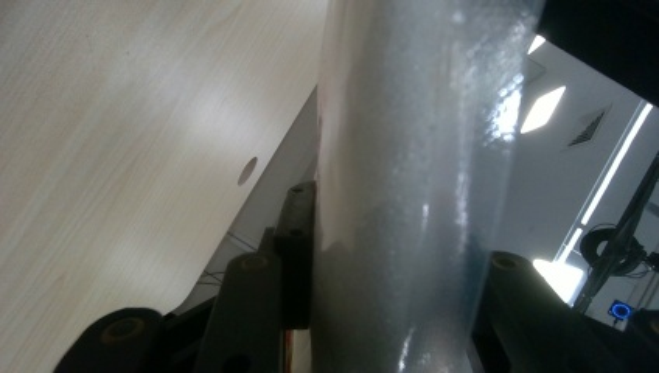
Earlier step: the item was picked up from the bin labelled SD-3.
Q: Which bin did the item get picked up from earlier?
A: Bin SD-3.
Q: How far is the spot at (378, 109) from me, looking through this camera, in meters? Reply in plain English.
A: In this image, the depth of the spot at (378, 109) is roughly 0.06m.
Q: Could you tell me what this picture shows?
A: A close-up of a shiny, translucent greyish object between black gripper fingers, with a light wood-grain surface on the left and a ceiling with bright lights on the right.
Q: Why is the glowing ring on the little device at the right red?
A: It's actually blue.
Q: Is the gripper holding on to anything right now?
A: Yes, a shiny, translucent greyish object is between its black fingers.
